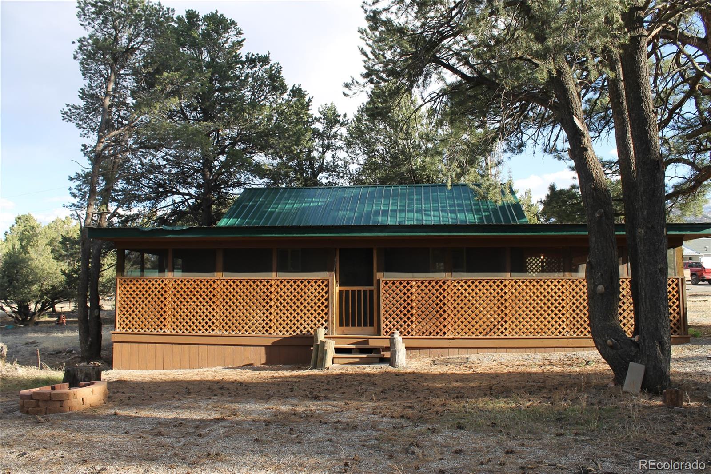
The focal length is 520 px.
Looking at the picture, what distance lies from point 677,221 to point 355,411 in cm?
1177

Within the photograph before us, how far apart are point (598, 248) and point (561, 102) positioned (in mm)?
2184

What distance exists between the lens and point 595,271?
7.03 m

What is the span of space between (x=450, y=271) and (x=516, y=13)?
5.56 meters

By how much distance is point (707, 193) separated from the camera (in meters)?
12.7

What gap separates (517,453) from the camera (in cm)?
457

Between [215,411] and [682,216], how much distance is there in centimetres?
1291

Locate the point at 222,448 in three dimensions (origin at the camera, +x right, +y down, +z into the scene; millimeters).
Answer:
(-1277, 2038, 4957)

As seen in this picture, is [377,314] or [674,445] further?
[377,314]

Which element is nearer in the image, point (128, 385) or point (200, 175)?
point (128, 385)

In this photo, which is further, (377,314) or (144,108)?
(144,108)

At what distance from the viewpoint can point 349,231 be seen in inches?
427

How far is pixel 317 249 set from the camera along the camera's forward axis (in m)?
11.7

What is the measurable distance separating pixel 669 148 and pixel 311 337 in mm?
8991

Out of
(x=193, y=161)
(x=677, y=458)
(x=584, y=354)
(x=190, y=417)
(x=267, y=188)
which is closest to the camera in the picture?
(x=677, y=458)

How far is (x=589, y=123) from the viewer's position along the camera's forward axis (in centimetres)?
1222

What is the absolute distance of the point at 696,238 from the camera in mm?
11000

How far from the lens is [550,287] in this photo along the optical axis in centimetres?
1097

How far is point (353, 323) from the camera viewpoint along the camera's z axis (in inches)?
472

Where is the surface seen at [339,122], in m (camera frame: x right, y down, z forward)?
(-0.80, -5.76, 26.03)

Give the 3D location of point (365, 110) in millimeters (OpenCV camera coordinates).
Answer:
(205, -2583, 10562)

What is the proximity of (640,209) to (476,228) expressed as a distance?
402 cm

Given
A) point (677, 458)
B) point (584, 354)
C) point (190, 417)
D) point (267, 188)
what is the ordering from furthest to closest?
point (267, 188) > point (584, 354) > point (190, 417) > point (677, 458)
